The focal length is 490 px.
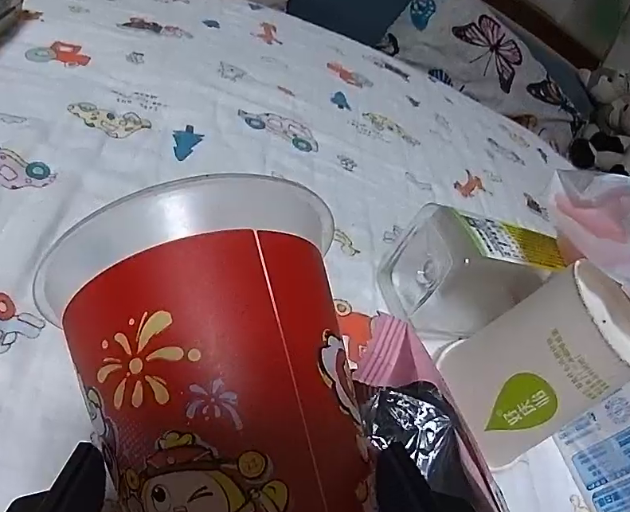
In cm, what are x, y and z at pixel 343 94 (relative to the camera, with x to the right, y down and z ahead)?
(2.7, -13.4, 39.3)

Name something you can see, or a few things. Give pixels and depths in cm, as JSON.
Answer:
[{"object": "red paper cup", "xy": [232, 421], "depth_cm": 8.7}]

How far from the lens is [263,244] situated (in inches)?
3.95

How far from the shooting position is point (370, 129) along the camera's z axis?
36.8 cm

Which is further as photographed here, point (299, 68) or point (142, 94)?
point (299, 68)

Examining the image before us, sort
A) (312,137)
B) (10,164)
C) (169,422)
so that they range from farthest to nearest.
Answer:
(312,137) > (10,164) > (169,422)

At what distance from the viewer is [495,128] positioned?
1.747 ft

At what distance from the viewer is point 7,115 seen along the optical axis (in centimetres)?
22.4

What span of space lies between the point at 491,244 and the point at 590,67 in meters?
1.762

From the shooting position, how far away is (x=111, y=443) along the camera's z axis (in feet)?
0.295

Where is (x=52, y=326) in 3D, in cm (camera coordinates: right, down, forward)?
(-9.5, 2.4, 15.8)

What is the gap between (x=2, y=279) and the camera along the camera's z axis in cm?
16.2

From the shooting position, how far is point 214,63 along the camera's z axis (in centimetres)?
34.1

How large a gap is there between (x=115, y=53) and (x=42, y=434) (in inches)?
10.55

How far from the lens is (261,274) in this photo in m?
0.097

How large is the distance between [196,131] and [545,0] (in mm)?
2088

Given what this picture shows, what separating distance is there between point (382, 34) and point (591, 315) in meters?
1.146
